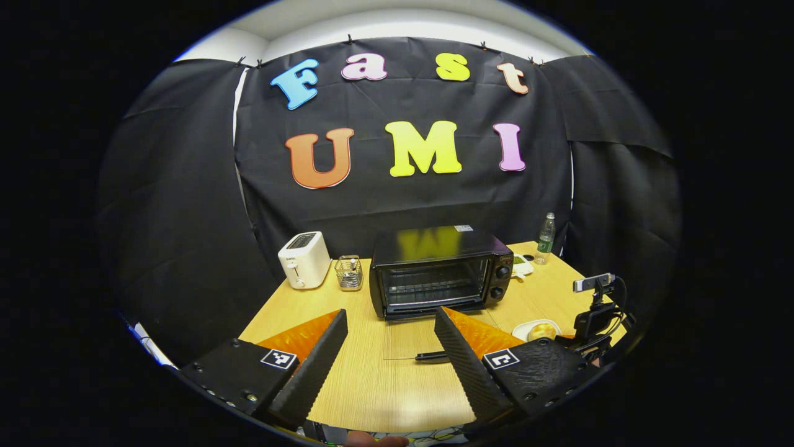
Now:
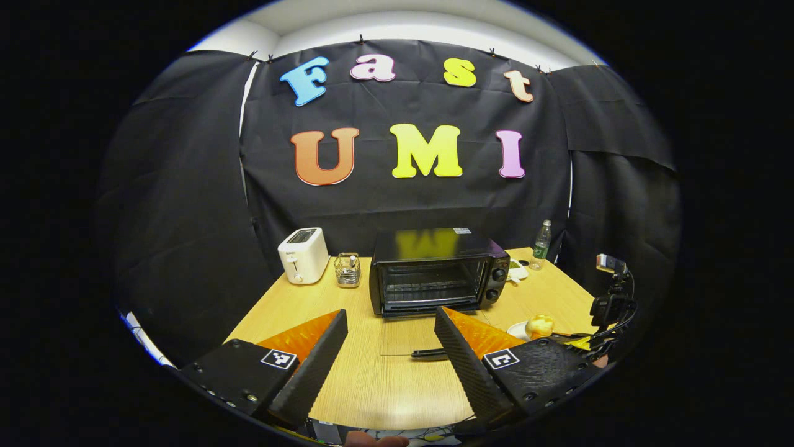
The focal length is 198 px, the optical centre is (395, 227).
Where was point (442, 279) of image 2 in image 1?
[445, 279]
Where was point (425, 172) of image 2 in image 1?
[424, 170]
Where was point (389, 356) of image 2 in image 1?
[394, 359]
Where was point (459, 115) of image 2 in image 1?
[454, 110]
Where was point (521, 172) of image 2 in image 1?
[521, 165]
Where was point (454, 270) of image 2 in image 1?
[458, 269]
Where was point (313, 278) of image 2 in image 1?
[315, 282]
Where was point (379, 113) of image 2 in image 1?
[373, 112]
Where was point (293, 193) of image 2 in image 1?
[291, 197]
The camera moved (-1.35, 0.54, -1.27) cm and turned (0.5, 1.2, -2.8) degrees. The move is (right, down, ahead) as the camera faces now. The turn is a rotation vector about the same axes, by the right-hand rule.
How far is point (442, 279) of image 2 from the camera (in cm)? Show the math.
Match in image 1: (445, 279)
Lens distortion: too large to triangulate
Depth by eye ≈ 55.9 cm
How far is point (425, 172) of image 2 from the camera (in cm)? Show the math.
Match in image 1: (424, 170)
Lens distortion: too large to triangulate
Depth by eye ≈ 86.5 cm
